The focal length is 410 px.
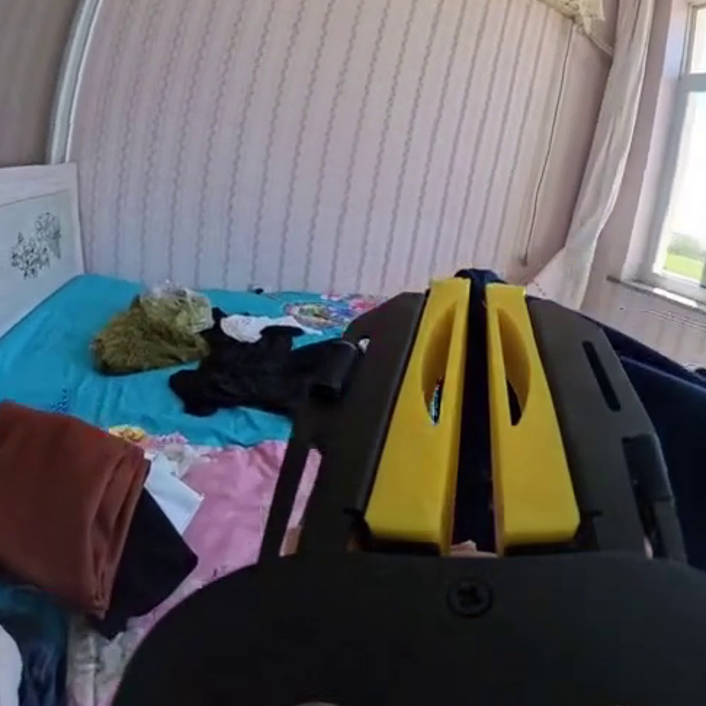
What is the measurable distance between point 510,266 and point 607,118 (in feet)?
3.473

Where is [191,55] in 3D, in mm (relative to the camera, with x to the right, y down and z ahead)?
(-765, -1142, 1385)

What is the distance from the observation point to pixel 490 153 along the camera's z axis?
1857 millimetres

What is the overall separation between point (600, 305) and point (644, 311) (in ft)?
1.027

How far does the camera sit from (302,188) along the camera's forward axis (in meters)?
1.763

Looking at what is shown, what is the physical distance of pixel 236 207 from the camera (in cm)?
173.2

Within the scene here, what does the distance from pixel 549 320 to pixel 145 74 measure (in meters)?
1.923

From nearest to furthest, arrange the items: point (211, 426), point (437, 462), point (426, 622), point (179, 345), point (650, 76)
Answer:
point (426, 622), point (437, 462), point (211, 426), point (179, 345), point (650, 76)

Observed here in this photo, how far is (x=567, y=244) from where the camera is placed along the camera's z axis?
1977 millimetres

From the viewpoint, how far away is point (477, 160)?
73.37 inches

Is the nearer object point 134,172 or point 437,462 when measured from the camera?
point 437,462

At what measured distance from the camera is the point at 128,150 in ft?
4.885

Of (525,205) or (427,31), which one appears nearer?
(427,31)

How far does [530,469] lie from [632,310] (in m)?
2.294

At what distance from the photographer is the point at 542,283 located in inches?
81.11

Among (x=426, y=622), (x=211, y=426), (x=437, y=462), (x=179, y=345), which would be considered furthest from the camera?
(x=179, y=345)

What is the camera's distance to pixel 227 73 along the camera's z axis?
4.785 ft

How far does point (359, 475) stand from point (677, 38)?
2.762 metres

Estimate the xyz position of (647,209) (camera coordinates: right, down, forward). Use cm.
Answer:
(158.9, -76.2, 173.7)

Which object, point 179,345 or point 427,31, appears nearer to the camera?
point 179,345

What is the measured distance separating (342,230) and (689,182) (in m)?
1.888

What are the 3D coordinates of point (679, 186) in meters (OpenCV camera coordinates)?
(1.736, -0.875, 1.591)

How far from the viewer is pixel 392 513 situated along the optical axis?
0.226 ft
